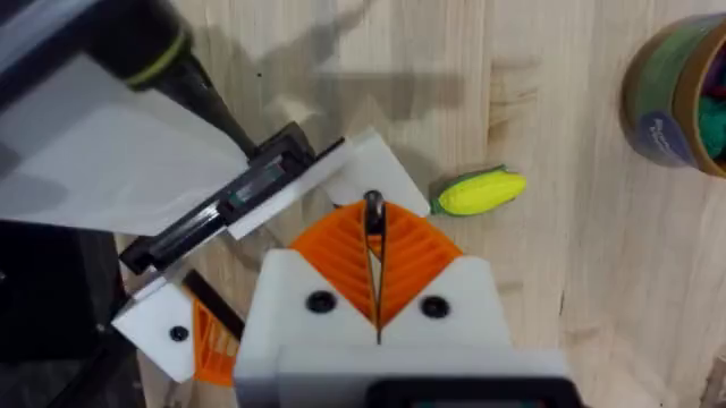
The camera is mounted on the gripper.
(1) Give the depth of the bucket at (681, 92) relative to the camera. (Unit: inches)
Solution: 12.3 inches
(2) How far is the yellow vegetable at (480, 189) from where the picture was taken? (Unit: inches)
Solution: 15.0 inches
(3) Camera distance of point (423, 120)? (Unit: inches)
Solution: 15.3 inches
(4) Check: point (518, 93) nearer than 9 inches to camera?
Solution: nope
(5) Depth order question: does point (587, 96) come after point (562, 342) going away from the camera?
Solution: nope
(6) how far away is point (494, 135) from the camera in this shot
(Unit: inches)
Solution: 15.6 inches
